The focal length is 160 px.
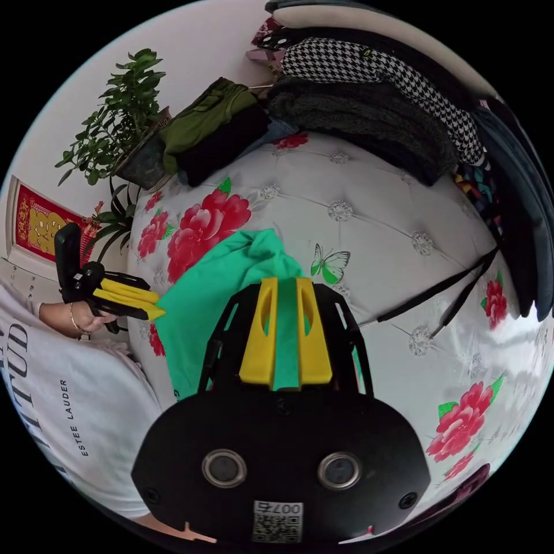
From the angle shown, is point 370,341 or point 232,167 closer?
point 370,341

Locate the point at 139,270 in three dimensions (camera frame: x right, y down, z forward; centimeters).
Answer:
(-44.7, -3.9, 40.7)

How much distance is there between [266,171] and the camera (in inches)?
12.74

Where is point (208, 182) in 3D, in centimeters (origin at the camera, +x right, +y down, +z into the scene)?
(-20.0, -28.5, 38.5)

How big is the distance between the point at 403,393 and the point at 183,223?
586 mm

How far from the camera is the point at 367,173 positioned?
0.250 meters

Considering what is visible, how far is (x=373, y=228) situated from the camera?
227 millimetres

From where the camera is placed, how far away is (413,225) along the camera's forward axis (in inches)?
8.09

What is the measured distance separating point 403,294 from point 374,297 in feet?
0.153

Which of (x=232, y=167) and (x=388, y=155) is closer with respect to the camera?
(x=388, y=155)

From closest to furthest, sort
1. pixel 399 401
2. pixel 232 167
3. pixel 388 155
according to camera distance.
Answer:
pixel 399 401
pixel 388 155
pixel 232 167

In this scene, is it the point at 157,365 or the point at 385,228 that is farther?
the point at 157,365

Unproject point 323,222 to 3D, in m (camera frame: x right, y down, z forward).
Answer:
(0.076, -0.101, 0.254)

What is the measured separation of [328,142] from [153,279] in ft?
1.893

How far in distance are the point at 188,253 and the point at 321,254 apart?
0.291m

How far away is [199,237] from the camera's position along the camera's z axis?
1.105 ft

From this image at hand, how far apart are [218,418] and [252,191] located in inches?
14.66

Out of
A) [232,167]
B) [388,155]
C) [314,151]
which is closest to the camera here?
[388,155]

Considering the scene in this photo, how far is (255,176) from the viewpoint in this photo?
0.329 meters

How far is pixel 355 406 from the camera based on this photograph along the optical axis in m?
0.043

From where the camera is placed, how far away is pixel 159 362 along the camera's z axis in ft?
0.997

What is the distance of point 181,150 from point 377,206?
436mm

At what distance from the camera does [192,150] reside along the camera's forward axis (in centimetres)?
27.1
